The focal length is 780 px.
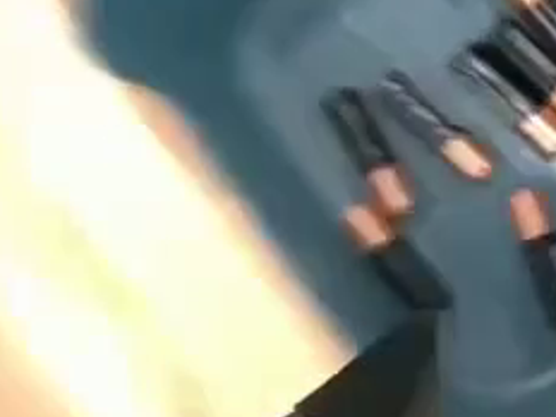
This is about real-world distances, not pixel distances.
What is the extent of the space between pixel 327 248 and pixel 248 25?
0.087 meters

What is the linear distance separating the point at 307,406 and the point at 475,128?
7.91 inches

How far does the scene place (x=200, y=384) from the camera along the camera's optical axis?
1.001ft

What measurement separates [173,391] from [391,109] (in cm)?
13.5

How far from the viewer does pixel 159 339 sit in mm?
311

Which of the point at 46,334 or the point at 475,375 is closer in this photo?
the point at 475,375

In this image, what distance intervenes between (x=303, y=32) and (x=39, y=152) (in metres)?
0.115

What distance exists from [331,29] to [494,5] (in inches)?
2.32

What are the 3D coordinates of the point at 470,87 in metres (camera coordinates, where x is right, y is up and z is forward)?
(0.067, 0.042, 0.264)

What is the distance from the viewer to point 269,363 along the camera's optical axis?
296 mm

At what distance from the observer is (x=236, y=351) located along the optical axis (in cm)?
30.0

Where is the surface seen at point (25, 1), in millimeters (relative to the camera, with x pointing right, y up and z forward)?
(-94, 80, 329)

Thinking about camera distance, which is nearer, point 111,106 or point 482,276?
point 482,276

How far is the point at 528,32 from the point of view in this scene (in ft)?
0.819

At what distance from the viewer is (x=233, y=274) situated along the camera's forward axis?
0.986 ft

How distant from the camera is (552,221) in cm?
25.3

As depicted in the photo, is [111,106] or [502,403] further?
[111,106]

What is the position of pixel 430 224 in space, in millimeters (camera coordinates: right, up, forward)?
(54, -5, 270)

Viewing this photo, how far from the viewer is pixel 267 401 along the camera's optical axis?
0.296m

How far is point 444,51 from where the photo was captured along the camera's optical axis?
0.268m

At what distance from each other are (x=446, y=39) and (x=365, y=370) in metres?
0.205
